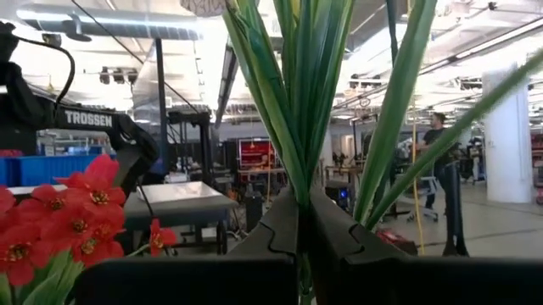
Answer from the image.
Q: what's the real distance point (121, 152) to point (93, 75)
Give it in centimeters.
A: It comes to 448.2 cm.
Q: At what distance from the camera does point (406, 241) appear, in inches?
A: Point (406, 241) sits about 87.7 in away.
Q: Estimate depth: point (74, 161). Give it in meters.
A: Maybe 1.914 m.
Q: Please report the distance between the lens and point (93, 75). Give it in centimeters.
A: About 416.9 cm.
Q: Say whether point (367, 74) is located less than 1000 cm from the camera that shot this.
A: yes
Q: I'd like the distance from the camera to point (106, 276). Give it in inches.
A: Its depth is about 1.3 in.
